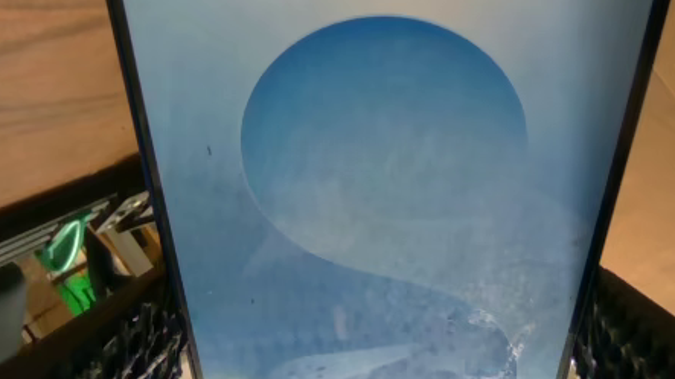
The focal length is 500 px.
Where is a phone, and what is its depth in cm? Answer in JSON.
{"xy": [387, 2], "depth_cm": 6.5}
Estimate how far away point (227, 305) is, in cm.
8.3
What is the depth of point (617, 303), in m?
0.078
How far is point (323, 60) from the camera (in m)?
0.068
